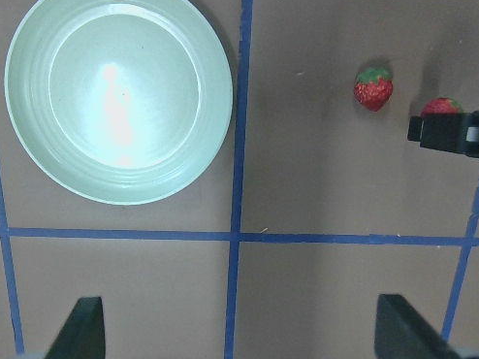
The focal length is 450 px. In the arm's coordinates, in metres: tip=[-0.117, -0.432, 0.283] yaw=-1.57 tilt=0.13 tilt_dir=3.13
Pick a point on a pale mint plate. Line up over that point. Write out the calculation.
Pale mint plate: at (119, 91)
Where the gripper would land: (225, 141)
Error right in the image ≈ -0.095 m
Error up in the image ≈ 0.043 m
Image right, in the arm's axes = (cos(yaw), sin(yaw)) = (cos(-1.57), sin(-1.57)) = (0.001, -1.000)
Image up, in the arm's axes = (-sin(yaw), cos(yaw)) = (1.000, 0.001)
Move = error right × image right + error up × image up = -0.095 × (0.001, -1.000) + 0.043 × (1.000, 0.001) = (0.043, 0.095) m
New position = tip + move = (-0.117, -0.432) + (0.043, 0.095) = (-0.074, -0.337) m
Distance to move = √(0.043² + 0.095²) = 0.104 m
Already lined up (within 0.02 m)? 0.104 ≥ 0.02, so no
